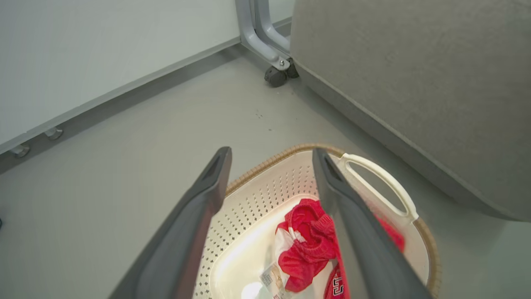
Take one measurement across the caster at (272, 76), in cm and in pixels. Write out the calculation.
Actual size ≈ 6.3 cm
Endpoints: (265, 73), (285, 82)
Size in the image = √((285 - 265)² + (82 - 73)²) = 22 px
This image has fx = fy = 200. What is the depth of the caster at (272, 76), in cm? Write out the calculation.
Distance from the camera = focal length × actual size / size in the image = 200 × 6.3 / 22 = 57.3 cm
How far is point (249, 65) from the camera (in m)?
0.65
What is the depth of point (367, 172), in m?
0.43
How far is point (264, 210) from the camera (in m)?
0.36
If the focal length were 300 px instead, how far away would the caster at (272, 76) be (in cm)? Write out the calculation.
Distance from the camera = focal length × actual size / size in the image = 300 × 6.3 / 22 = 85.9 cm
